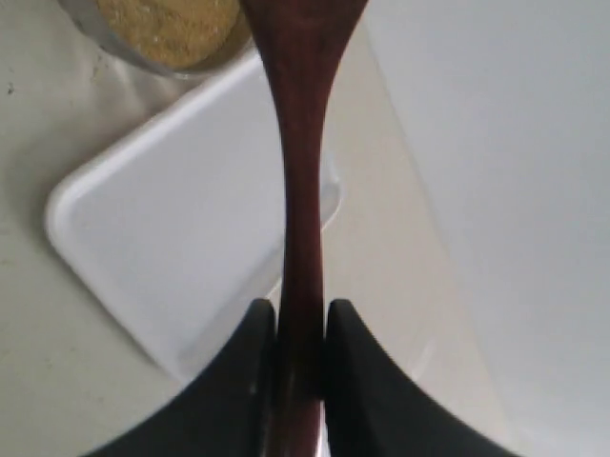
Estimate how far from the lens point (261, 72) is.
41.1 centimetres, roughly.
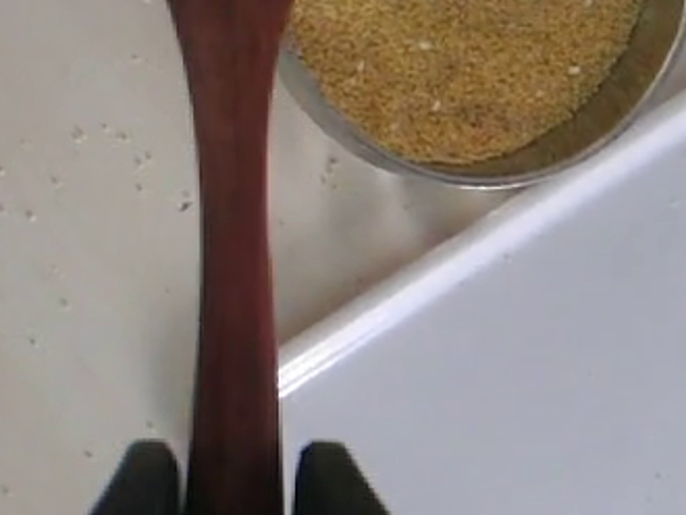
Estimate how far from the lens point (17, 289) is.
31.3 centimetres, roughly.
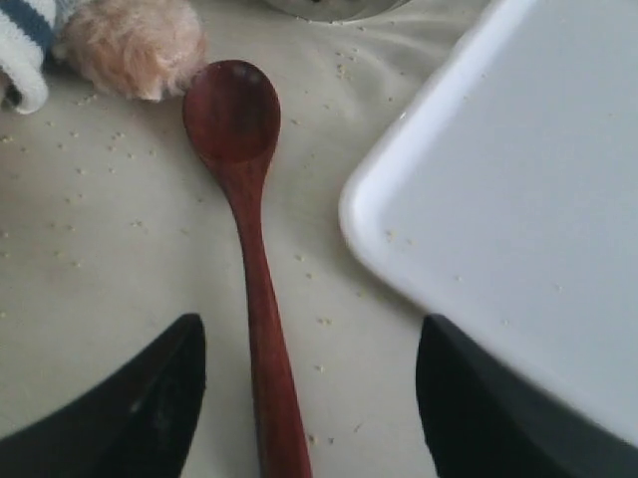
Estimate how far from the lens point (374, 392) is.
17.4 centimetres, roughly.
